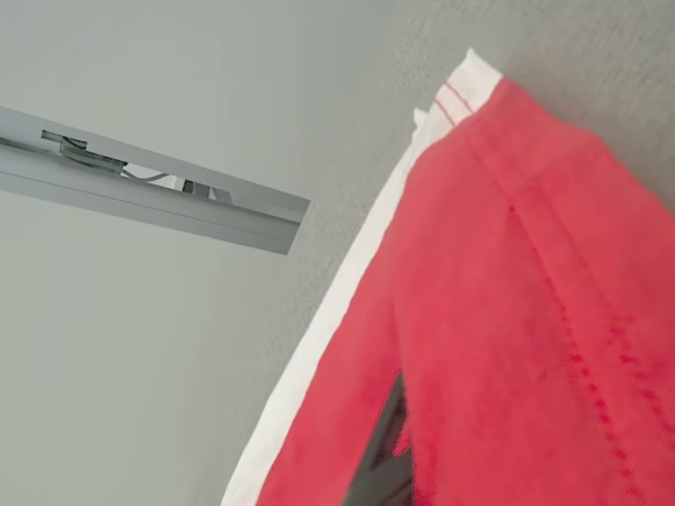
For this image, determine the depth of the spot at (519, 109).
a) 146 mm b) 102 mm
a) 146 mm
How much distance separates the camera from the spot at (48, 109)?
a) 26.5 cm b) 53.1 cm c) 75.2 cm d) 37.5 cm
b) 53.1 cm
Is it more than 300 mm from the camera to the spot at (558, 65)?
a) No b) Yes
a) No
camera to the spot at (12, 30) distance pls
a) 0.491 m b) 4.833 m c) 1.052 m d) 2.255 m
a) 0.491 m
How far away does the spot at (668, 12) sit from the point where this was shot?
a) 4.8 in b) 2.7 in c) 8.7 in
a) 4.8 in
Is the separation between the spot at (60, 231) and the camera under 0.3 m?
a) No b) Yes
a) No
